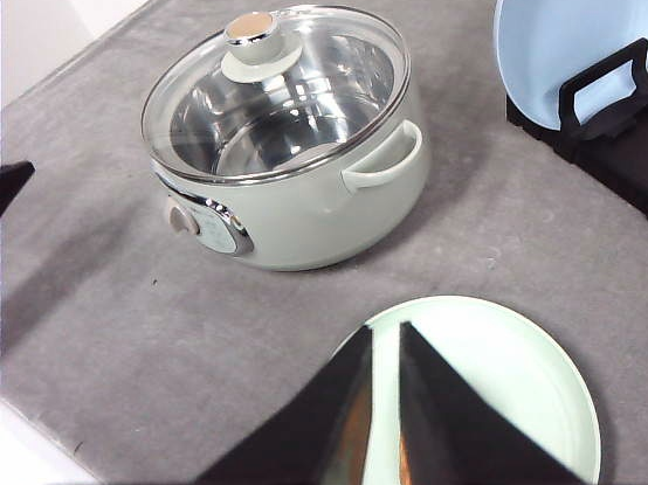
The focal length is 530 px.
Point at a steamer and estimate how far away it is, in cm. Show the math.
Pixel: (315, 206)
Edge pixels: (151, 167), (417, 113)
Apparent span = sqrt((417 - 151)^2 + (167 - 113)^2) = 271 px
Physical span: about 22.5 cm
Distance from the camera = focal length * physical span / apparent span = 530 * 22.5 / 271 = 44.0 cm
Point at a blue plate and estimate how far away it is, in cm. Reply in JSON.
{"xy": [578, 18], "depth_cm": 50.7}
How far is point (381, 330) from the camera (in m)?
0.423
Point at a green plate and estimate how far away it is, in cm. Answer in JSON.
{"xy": [528, 392], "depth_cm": 38.5}
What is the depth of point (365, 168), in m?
0.408
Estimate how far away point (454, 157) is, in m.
0.556
